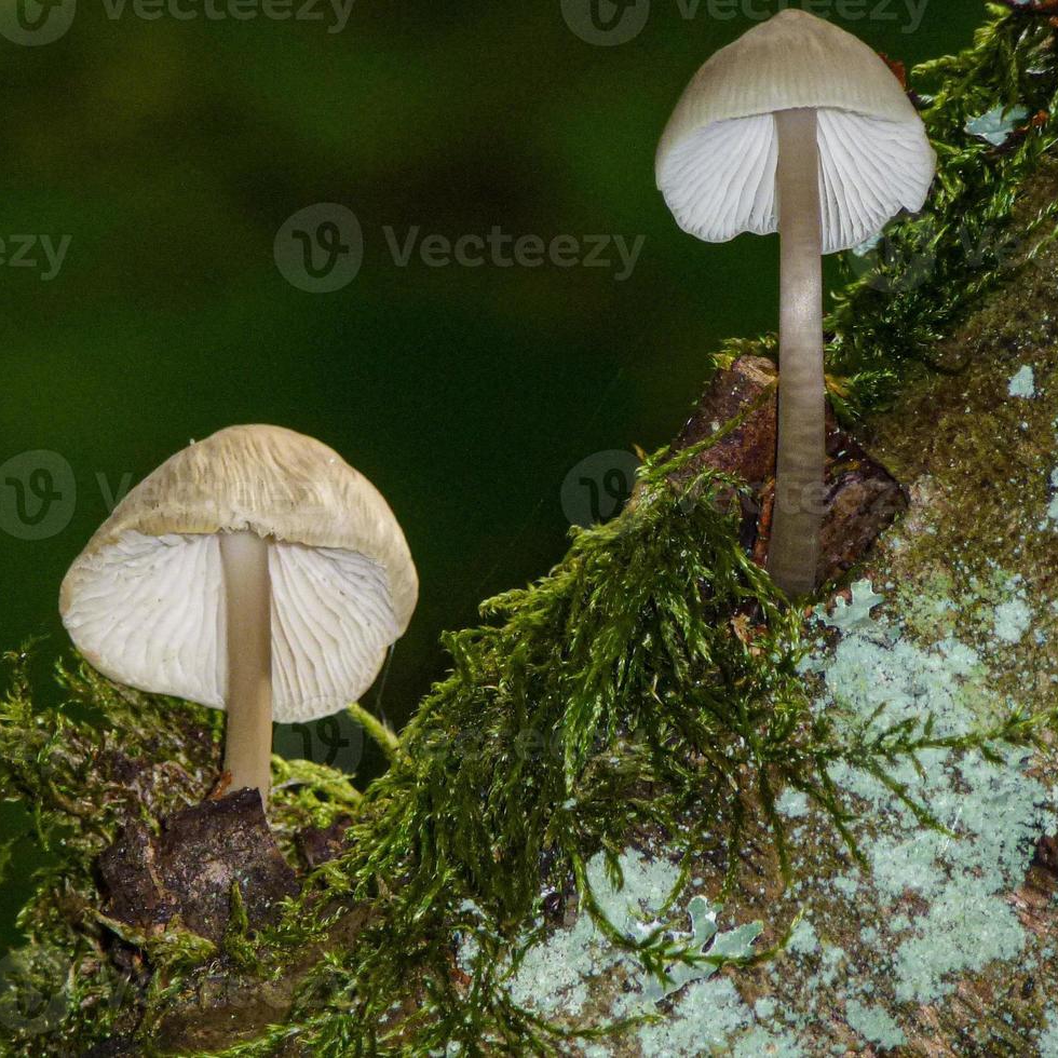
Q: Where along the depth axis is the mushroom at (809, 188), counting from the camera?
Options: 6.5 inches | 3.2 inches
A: 6.5 inches
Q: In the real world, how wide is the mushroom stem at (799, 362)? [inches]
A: 0.2 inches
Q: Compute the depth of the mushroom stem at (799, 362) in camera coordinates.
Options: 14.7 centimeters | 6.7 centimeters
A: 14.7 centimeters
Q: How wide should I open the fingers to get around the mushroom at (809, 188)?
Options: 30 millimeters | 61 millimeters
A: 30 millimeters
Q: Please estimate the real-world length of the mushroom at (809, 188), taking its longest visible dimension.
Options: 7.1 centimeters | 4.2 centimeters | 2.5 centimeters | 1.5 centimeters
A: 7.1 centimeters
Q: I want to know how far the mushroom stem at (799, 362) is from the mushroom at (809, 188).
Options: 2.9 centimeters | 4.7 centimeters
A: 2.9 centimeters
